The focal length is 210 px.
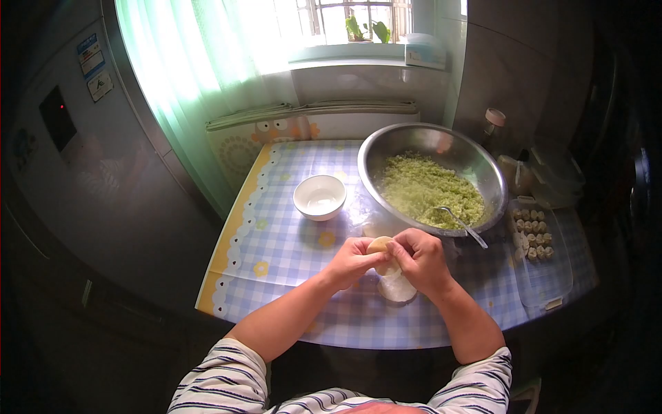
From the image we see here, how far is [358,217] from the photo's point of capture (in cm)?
43.2

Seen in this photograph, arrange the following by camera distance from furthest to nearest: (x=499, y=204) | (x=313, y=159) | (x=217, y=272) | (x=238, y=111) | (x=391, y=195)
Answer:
1. (x=238, y=111)
2. (x=313, y=159)
3. (x=391, y=195)
4. (x=217, y=272)
5. (x=499, y=204)

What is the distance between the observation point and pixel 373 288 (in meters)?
0.36

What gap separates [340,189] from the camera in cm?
47.1

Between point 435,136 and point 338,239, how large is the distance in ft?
1.11

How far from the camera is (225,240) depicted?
45.8 cm

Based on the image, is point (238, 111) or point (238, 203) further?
point (238, 111)

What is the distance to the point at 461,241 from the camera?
0.39 meters

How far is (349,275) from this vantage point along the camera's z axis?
305mm

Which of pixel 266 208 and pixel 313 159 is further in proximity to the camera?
pixel 313 159

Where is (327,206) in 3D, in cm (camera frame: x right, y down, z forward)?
(0.3, 1.4, 45.3)

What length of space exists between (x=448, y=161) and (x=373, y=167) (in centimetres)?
23.2

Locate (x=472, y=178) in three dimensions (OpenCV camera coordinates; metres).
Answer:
(0.393, -0.059, 0.466)

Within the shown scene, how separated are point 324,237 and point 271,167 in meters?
0.29

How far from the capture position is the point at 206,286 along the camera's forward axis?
38.4 centimetres

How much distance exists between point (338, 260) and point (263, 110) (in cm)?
57.0

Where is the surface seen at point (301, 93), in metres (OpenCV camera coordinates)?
(-0.083, -0.362, 0.650)

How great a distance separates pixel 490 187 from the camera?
40.0 centimetres

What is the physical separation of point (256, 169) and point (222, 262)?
0.30 meters

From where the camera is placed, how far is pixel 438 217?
431 mm

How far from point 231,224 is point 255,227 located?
0.07 meters

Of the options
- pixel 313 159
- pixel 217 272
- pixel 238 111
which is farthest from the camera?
pixel 238 111

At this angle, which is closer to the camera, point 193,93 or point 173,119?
point 193,93
